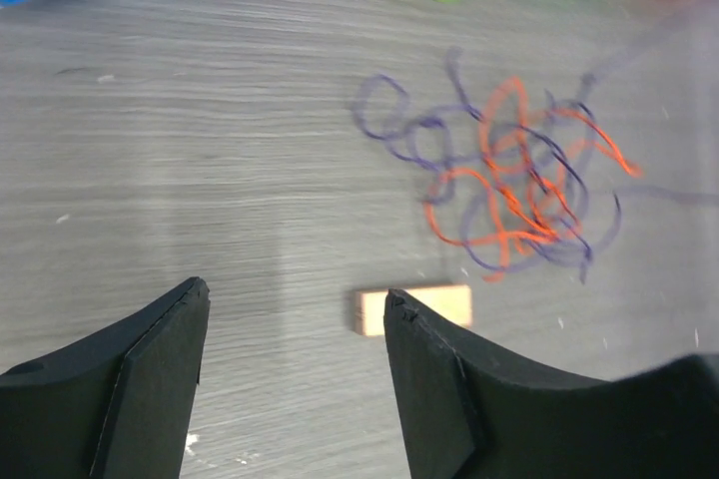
Looking down the gripper's axis, how far ahead of the tips is the wooden block (metres)?
0.061 metres
Measure the sideways offset of the wooden block from the jaws. Use metres.
Right 0.091 metres
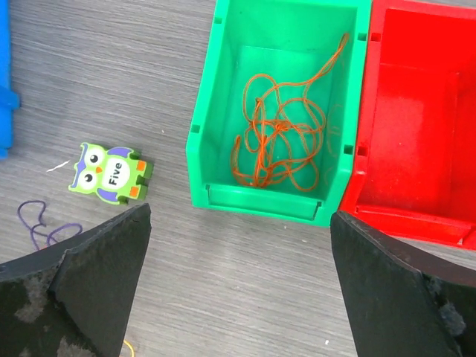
Looking down the gripper's axis, how far ahead of the tips is the red bin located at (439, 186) (metres)?
0.103 metres
Measure the sideways offset of the red bin from the jaws. Use metres.
Right 0.184 metres
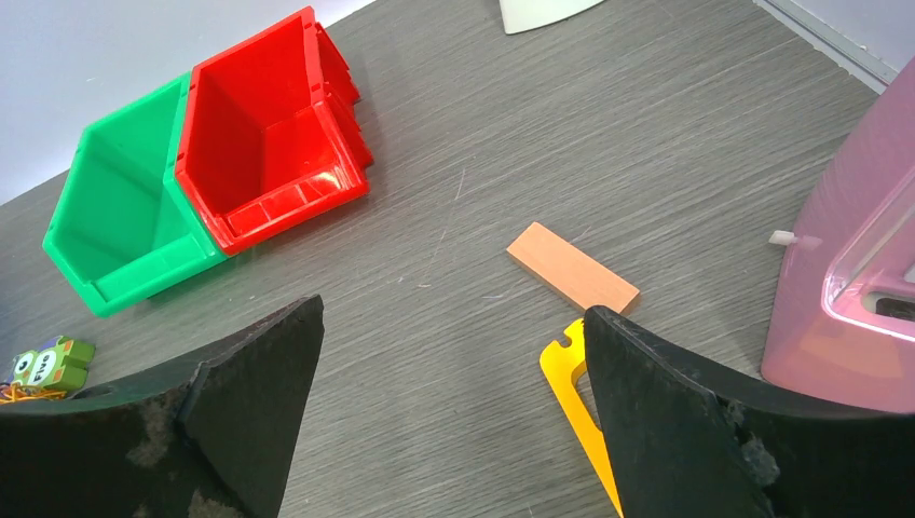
Looking down the gripper's axis, how far ahead of the tips is the green owl block located at (49, 367) (metres)?
0.084 metres
Measure the sideways offset of the wooden block located at (557, 263) from the jaws. Use metres.
Right 0.057 metres
